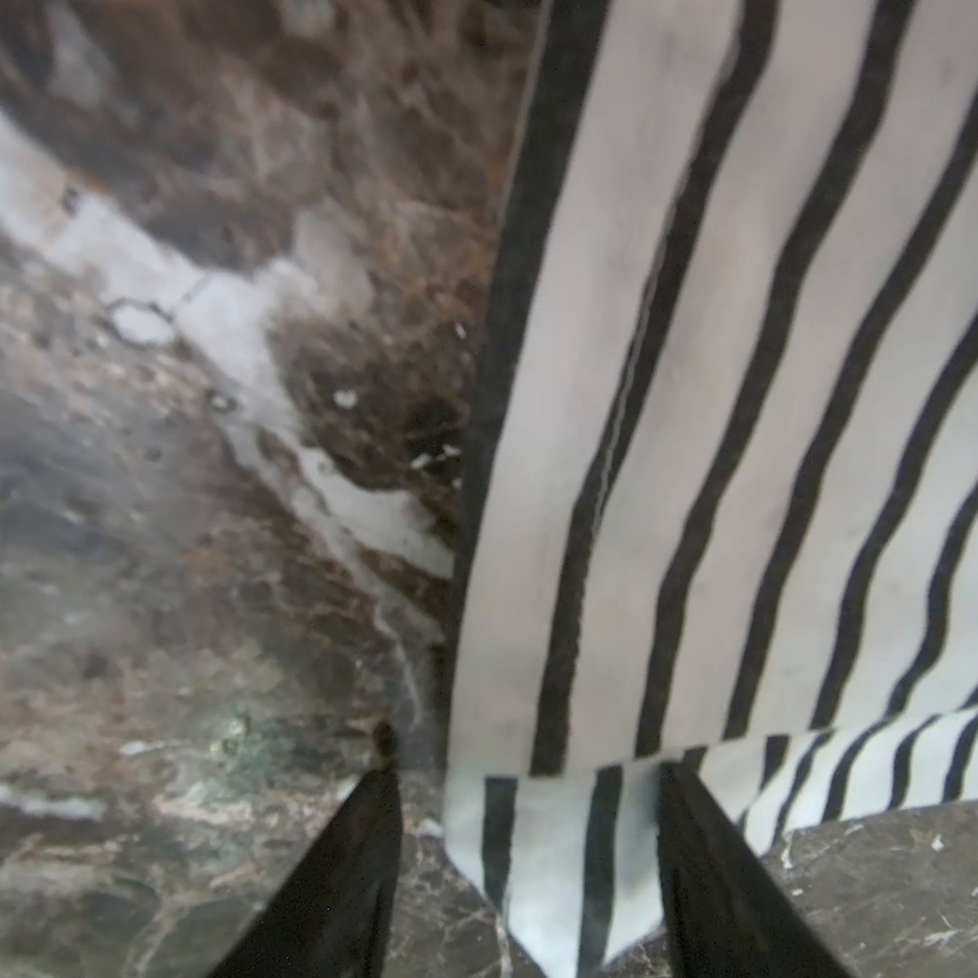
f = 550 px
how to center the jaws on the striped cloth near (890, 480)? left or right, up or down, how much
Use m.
Right 0.058 m, up 0.049 m.

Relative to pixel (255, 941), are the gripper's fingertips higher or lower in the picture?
Higher.

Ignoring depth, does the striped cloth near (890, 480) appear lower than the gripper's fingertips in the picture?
No.

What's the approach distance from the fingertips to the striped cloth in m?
Roughly 0.018 m.

